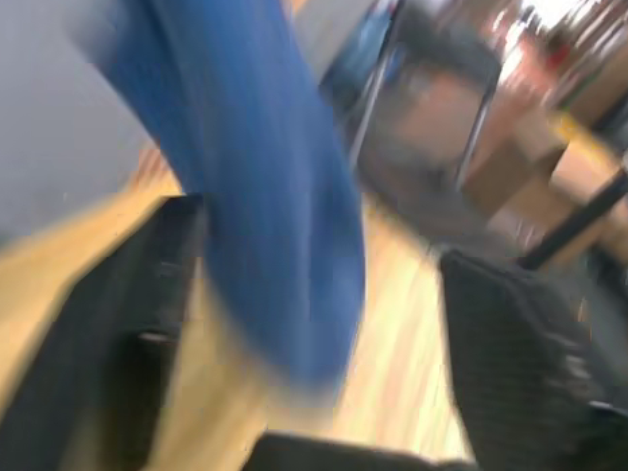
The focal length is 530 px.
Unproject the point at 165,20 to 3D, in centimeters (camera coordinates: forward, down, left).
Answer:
(8.2, -3.5, 2.4)

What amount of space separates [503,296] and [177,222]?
5.2 cm

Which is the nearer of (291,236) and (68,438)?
(68,438)

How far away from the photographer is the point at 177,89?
89 millimetres

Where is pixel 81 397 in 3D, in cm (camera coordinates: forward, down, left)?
(5.2, 1.6, 2.3)

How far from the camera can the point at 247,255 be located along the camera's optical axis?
3.84 inches

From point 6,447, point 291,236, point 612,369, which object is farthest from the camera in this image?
point 291,236

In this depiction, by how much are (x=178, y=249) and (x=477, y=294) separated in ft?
0.163

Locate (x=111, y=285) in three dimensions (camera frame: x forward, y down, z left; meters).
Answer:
(0.068, 0.007, 0.027)

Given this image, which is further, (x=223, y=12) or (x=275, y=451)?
(x=223, y=12)

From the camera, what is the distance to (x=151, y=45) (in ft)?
0.283

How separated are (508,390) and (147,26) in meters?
0.080

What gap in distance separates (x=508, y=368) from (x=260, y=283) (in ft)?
0.152

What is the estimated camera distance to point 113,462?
63 mm

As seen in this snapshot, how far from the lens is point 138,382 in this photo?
0.065 metres

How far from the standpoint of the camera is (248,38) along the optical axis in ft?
0.276

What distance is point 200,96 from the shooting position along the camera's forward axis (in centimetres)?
8.7

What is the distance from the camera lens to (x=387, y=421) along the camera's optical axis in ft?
1.028

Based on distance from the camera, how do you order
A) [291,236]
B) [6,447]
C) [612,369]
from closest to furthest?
1. [6,447]
2. [612,369]
3. [291,236]

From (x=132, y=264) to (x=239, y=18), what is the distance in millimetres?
42

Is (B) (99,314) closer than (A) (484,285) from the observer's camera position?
Yes

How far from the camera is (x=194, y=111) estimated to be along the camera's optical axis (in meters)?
0.089
